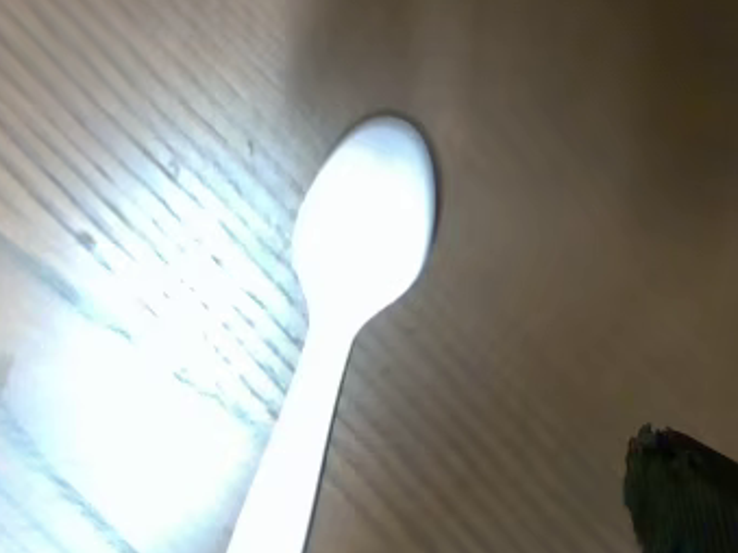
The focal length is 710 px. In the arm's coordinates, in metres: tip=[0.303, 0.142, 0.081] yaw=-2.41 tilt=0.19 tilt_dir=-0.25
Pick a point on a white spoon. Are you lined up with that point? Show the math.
White spoon: pixel (364, 225)
Where the gripper would land: (326, 242)
Offset right in the picture ~ 0.010 m
Offset up in the picture ~ 0.005 m
Picture right, in the arm's axes = (cos(yaw), sin(yaw)) = (cos(-2.41), sin(-2.41)) = (-0.744, -0.668)
Picture up, in the arm's axes = (-sin(yaw), cos(yaw)) = (0.668, -0.744)
Move = offset right * picture right + offset up * picture up = 0.010 * (-0.744, -0.668) + 0.005 * (0.668, -0.744) = (-0.004, -0.010) m
New position = tip + move = (0.303, 0.142) + (-0.004, -0.010) = (0.299, 0.132) m
Distance to move = sqrt((-0.004)**2 + (-0.010)**2) = 0.011 m
Lined up (within 0.02 m)? 0.011 < 0.02, so yes
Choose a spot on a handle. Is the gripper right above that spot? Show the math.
Handle: pixel (277, 510)
Where the gripper would land: (326, 242)
Offset right in the picture ~ -0.013 m
Offset up in the picture ~ -0.088 m
Picture right, in the arm's axes = (cos(yaw), sin(yaw)) = (cos(-2.41), sin(-2.41)) = (-0.744, -0.668)
Picture up, in the arm's axes = (-sin(yaw), cos(yaw)) = (0.668, -0.744)
Move = offset right * picture right + offset up * picture up = -0.013 * (-0.744, -0.668) + (-0.088) * (0.668, -0.744) = (-0.049, 0.074) m
New position = tip + move = (0.303, 0.142) + (-0.049, 0.074) = (0.254, 0.216) m
Distance to move = sqrt((-0.049)**2 + 0.074**2) = 0.089 m
Lined up (within 0.02 m)? 0.089 >= 0.02, so no
